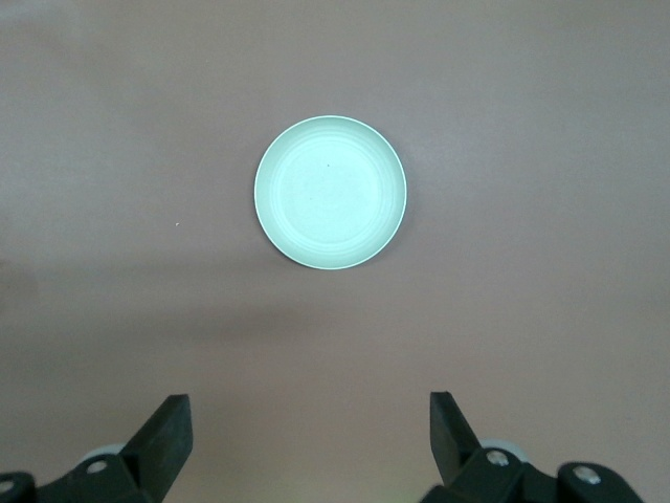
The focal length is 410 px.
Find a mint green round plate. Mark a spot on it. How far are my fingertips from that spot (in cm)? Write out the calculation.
Where the fingertips would meet: pixel (310, 400), depth: about 16.4 cm
Mint green round plate: pixel (330, 192), depth: about 61.8 cm
Forward = object depth - fingertip depth = 61.8 - 16.4 = 45.4 cm
Right of the fingertips: about 0.0 cm
Down from the fingertips: about -15.2 cm
Straight-line distance = sqrt(forward^2 + right^2 + down^2) = sqrt(45.4^2 + 0.0^2 + (-15.2)^2) = 47.9 cm
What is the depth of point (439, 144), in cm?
61.1
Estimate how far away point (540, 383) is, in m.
0.664
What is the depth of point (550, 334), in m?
0.653
